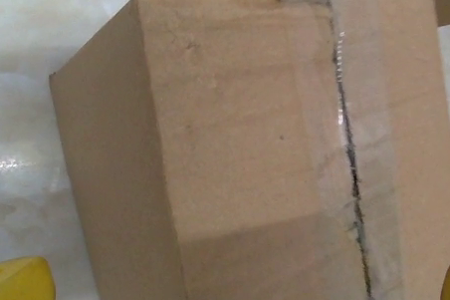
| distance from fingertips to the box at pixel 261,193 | 3.1 centimeters |
